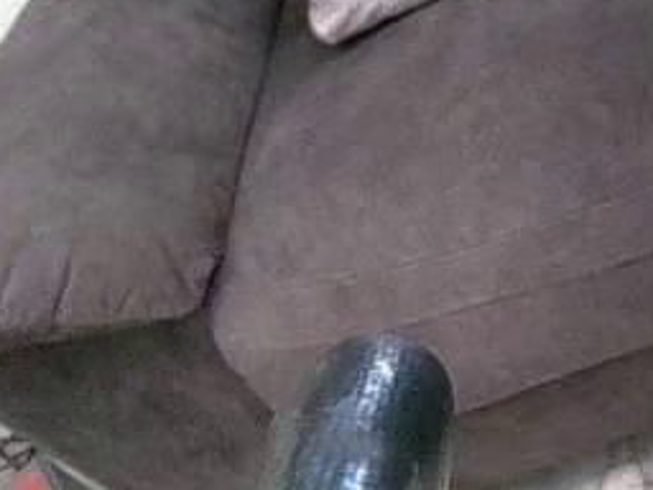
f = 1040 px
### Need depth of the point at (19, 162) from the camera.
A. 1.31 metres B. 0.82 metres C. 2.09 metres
B

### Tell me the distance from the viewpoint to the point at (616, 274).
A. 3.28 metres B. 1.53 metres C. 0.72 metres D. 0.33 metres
C

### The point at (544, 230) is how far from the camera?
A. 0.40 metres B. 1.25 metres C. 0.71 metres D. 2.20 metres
C

